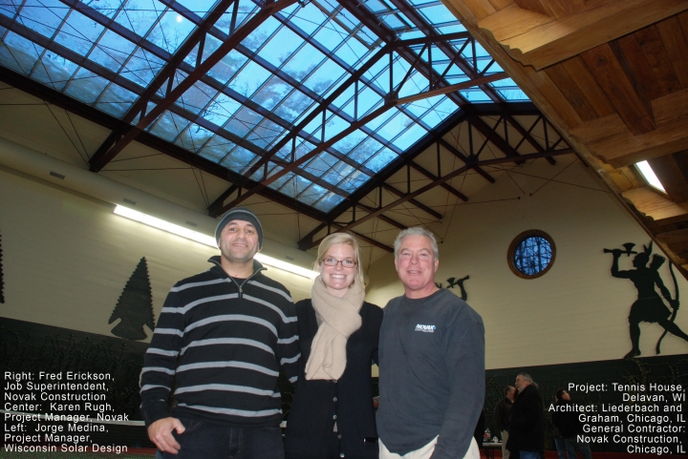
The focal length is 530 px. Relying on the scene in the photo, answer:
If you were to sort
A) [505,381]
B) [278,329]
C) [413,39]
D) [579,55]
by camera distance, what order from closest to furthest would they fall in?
[278,329] < [579,55] < [413,39] < [505,381]

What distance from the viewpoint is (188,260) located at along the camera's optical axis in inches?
606

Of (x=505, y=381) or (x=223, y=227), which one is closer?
(x=223, y=227)

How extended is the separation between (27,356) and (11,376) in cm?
49

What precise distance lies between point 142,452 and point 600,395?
10.7 metres

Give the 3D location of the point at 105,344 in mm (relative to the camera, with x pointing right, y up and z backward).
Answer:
(-5928, -2875, -13125)

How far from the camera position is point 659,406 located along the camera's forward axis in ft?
40.2

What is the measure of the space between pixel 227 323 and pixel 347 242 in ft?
2.21

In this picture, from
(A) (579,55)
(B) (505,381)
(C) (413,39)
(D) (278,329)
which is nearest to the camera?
(D) (278,329)

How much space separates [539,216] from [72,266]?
13004 mm

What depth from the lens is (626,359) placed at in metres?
12.9

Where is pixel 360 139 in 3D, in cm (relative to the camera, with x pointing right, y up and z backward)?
(48, 256, -1507)

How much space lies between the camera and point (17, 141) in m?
12.8

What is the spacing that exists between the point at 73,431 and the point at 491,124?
13401mm

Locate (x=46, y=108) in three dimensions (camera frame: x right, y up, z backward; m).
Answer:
(-7.22, 2.95, -12.81)

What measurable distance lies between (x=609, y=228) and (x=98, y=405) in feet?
45.2

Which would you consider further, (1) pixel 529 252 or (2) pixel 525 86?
(1) pixel 529 252

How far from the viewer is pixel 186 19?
11.0 m

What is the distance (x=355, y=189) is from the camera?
17391 mm

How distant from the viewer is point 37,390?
11914 millimetres

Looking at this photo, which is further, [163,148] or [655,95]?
[163,148]

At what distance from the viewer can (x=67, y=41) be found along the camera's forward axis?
11.1 metres

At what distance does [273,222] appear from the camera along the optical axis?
58.2 ft
